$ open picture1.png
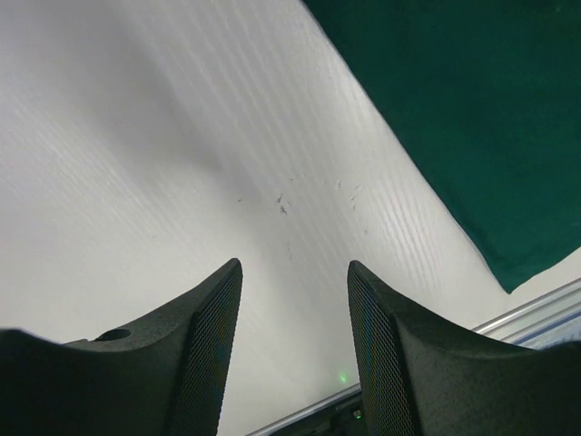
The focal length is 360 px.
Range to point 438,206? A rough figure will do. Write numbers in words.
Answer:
Twenty-three centimetres
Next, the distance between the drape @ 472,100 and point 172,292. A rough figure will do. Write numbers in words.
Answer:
Twenty centimetres
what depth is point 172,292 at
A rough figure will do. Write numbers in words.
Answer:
Twenty-two centimetres
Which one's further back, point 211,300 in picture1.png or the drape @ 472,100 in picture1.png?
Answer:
The drape @ 472,100 in picture1.png
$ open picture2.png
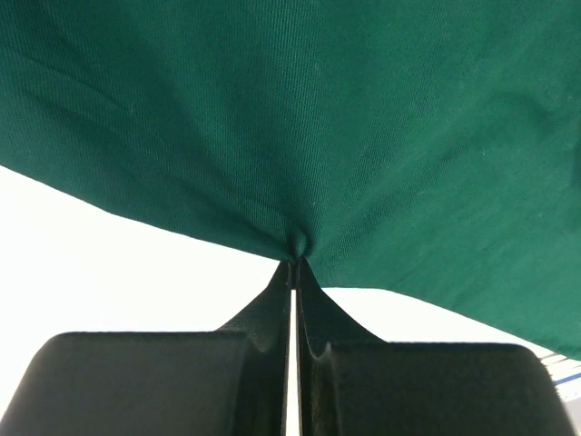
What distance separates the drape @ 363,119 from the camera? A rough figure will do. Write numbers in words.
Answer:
Fourteen centimetres
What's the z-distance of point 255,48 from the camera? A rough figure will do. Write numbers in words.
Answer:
Eleven centimetres
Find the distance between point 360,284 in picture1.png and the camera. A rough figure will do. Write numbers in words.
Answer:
Twelve centimetres
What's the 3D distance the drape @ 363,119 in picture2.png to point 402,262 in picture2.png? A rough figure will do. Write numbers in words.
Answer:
Nine centimetres
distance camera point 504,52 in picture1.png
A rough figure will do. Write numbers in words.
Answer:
Eighteen centimetres
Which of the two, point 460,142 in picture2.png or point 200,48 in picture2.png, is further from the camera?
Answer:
Point 460,142 in picture2.png
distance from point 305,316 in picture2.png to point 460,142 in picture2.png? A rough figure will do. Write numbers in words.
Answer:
Eleven centimetres
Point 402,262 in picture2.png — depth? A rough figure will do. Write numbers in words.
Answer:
Twenty centimetres
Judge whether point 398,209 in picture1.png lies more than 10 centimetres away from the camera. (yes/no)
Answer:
Yes
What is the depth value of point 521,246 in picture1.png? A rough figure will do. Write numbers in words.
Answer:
Twenty-eight centimetres
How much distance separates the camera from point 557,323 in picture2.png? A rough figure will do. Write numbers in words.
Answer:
Twenty-eight centimetres
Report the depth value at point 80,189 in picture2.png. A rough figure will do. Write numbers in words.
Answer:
Thirteen centimetres
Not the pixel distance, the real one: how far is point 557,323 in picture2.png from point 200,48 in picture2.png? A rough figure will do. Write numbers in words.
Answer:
Thirty-two centimetres
